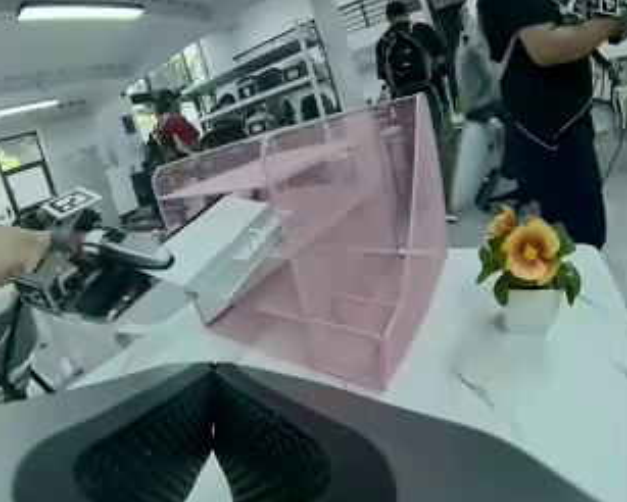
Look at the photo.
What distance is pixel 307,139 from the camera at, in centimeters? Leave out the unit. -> 33.5
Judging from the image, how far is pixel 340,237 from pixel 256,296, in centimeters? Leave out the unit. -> 13.2
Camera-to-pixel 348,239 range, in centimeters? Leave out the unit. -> 42.4
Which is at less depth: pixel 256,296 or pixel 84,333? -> pixel 256,296
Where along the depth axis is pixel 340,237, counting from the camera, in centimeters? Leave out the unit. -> 40.4
